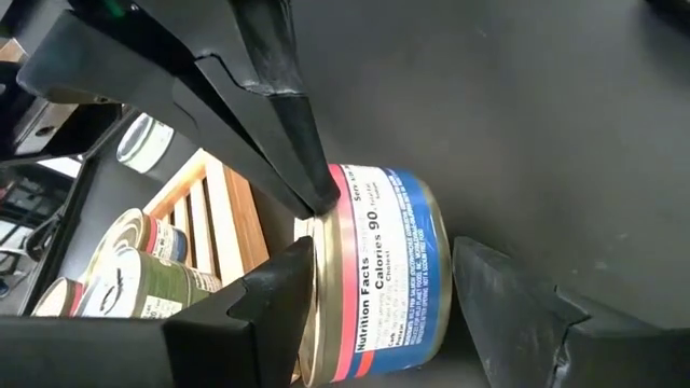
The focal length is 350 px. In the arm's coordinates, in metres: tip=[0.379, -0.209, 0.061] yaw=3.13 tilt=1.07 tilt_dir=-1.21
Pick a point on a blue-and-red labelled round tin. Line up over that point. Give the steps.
Blue-and-red labelled round tin: at (389, 274)
Going straight down, the gripper lands at: (380, 258)
Offset right in the picture ≈ 0.004 m
Offset up in the picture ≈ -0.007 m
Picture right, in the arm's axes = (cos(yaw), sin(yaw)) = (cos(3.13), sin(3.13)) = (-1.000, 0.012)
Picture up, in the arm's axes = (-sin(yaw), cos(yaw)) = (-0.012, -1.000)
Move = offset right × picture right + offset up × picture up = 0.004 × (-1.000, 0.012) + (-0.007) × (-0.012, -1.000) = (-0.004, 0.007) m
New position = tip + move = (0.379, -0.209) + (-0.004, 0.007) = (0.375, -0.202) m
Distance to move = √((-0.004)² + 0.007²) = 0.008 m
Lined up before the move (within 0.02 m)? 0.008 < 0.02, so yes
